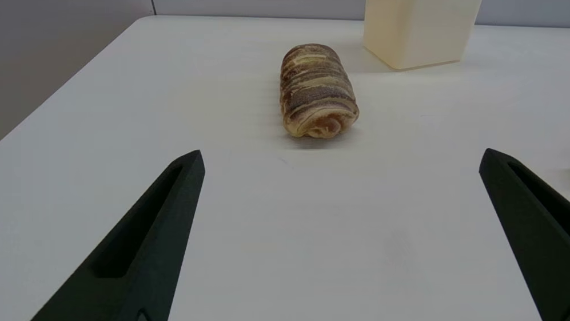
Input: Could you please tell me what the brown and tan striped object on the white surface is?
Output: It looks like a rolled piece of bread or pastry.
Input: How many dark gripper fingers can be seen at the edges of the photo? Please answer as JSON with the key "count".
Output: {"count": 2}
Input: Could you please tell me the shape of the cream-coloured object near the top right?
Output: It has a boxy, block-like shape with flat sides.
Input: Identify the one closer to the camera: the spot at (128,106) or the long bread at (317,91).
Output: the long bread at (317,91)
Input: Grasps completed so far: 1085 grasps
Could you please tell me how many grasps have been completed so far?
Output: 1085 grasps
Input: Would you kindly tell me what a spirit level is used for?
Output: A spirit level is used to check whether a surface is perfectly horizontal or vertical.
